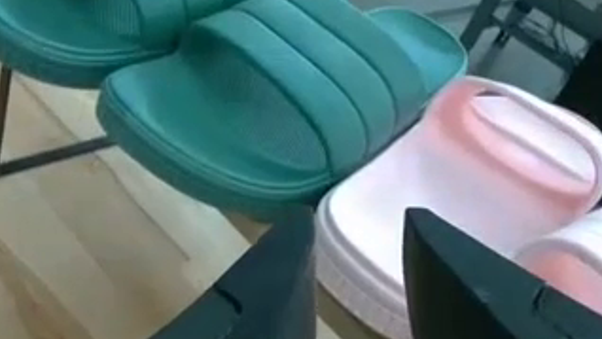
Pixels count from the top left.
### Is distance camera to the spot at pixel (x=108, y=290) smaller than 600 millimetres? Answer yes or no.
Yes

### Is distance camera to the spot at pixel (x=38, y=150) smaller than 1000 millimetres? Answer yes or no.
Yes

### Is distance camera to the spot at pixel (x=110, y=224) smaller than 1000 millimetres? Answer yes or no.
Yes

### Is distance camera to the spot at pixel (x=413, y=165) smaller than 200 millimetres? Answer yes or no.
No

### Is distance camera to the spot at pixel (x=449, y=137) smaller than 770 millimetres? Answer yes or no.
Yes

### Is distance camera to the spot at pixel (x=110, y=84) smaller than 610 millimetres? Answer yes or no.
Yes

